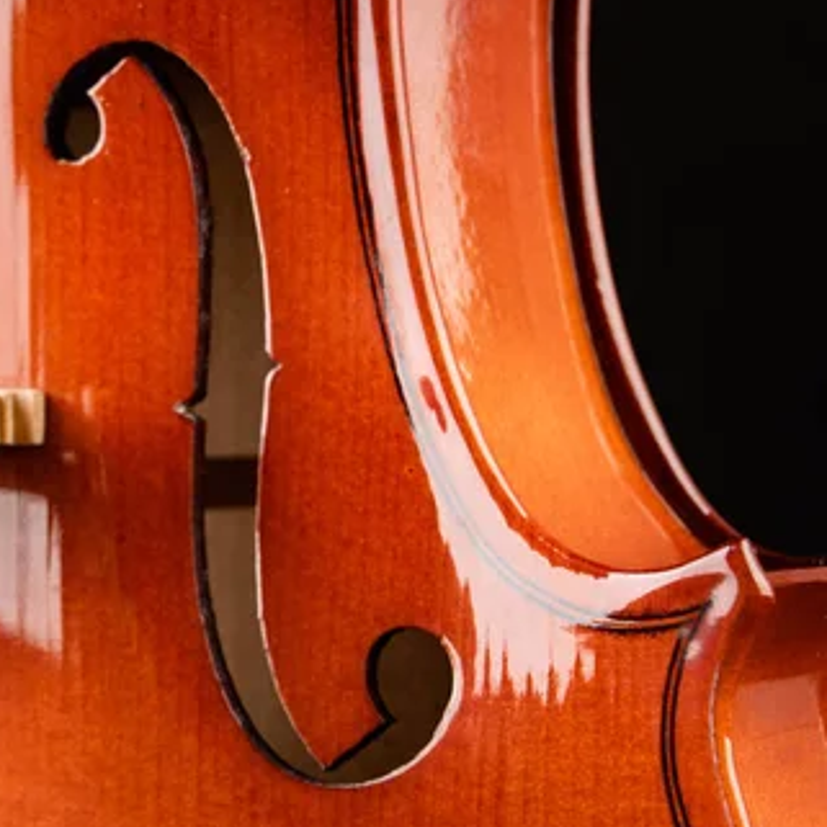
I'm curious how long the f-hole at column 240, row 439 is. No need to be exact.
It's 3 in long.
